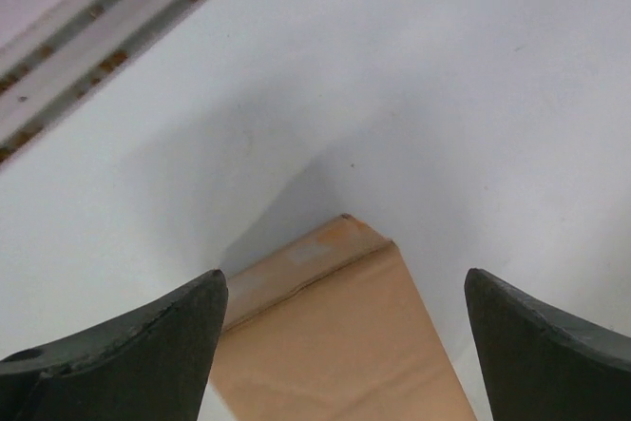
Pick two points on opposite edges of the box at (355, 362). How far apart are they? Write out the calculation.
Real span ≈ 11.6 cm
Endpoints: (237, 417), (432, 327)
Span in the image = √((432 − 237)² + (417 − 327)²) = 215 px
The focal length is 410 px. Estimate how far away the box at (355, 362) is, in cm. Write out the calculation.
Depth = focal length × real span ÷ span in the image = 410 × 11.6 ÷ 215 = 22.1 cm
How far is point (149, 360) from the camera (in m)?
0.092
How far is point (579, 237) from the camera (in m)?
0.374
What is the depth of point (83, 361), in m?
0.070
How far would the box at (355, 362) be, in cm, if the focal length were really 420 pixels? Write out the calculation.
Depth = focal length × real span ÷ span in the image = 420 × 11.6 ÷ 215 = 22.7 cm
